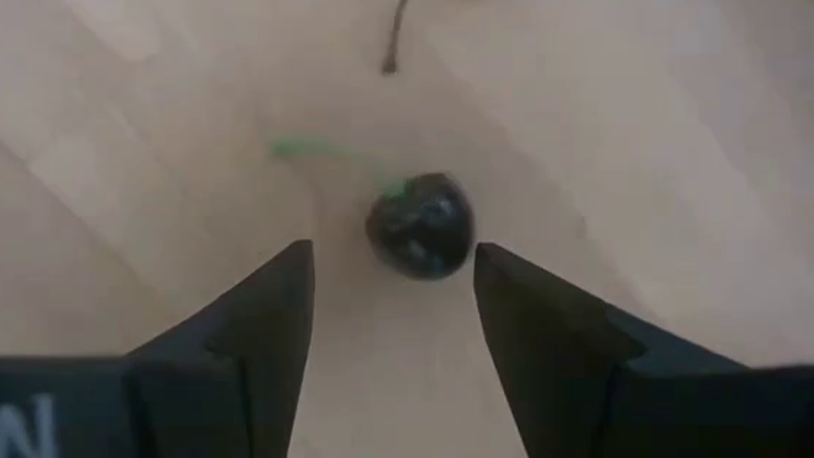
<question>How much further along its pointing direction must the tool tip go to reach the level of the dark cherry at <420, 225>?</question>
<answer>0.011 meters</answer>
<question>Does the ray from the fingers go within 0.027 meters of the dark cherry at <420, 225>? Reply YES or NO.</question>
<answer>YES</answer>
